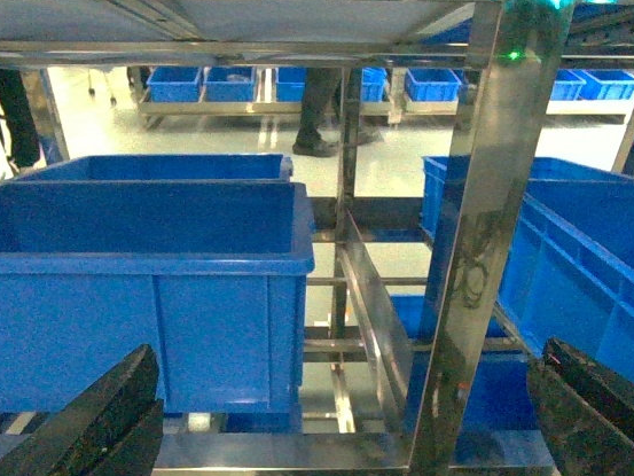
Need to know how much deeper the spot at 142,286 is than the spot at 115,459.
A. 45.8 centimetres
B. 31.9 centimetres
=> B.
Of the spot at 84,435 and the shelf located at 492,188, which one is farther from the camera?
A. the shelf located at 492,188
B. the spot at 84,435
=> A.
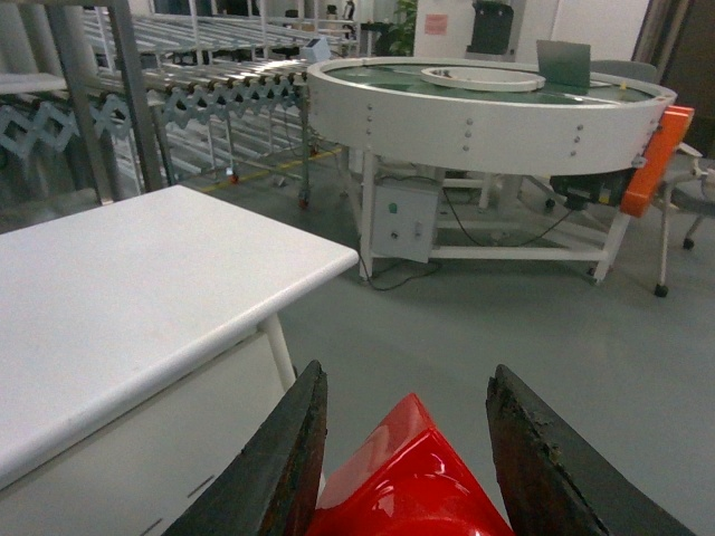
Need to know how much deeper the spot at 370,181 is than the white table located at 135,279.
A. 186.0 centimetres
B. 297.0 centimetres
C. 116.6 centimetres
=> C.
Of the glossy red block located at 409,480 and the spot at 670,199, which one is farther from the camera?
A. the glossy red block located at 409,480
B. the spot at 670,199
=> B.
